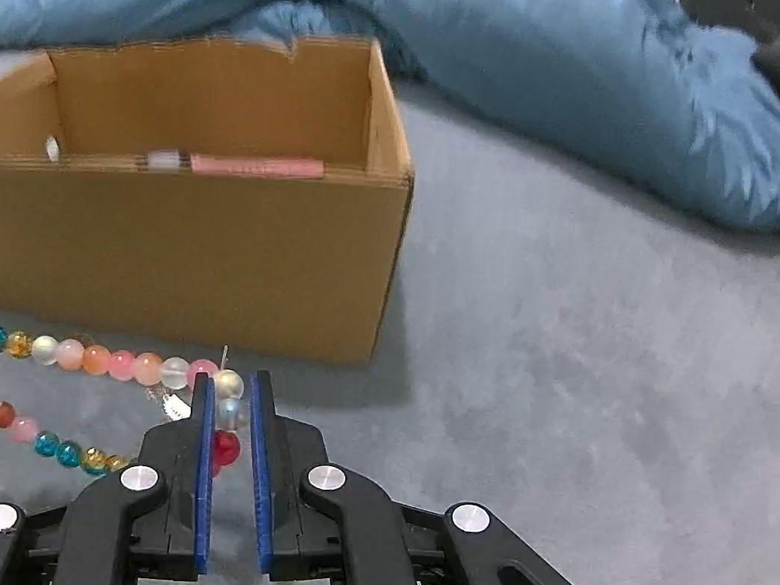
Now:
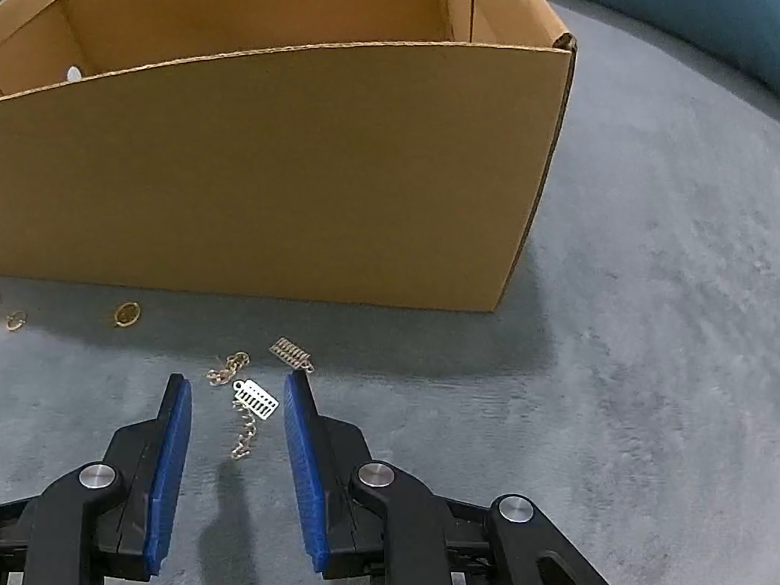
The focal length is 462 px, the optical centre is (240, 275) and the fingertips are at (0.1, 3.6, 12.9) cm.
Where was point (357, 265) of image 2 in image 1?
[256, 321]
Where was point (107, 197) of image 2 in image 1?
[77, 250]
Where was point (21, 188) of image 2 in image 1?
[13, 233]
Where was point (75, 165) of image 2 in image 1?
[57, 223]
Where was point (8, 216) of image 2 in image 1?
out of view
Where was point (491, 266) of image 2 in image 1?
[361, 332]
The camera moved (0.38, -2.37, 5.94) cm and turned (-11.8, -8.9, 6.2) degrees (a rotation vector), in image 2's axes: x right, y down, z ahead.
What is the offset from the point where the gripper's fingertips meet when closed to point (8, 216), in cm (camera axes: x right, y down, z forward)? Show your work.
In image 1: out of view, so can't triangulate
Estimated depth ≈ 18.2 cm
Right of the camera ≈ -10.1 cm
Down from the camera ≈ -2.6 cm
Offset = (right, down, depth) − fingertips = (-10.1, -2.6, 18.2) − (0.1, 3.6, 12.9) = (-10.2, -6.2, 5.3) cm
Would closing now pinch that exact spot? no
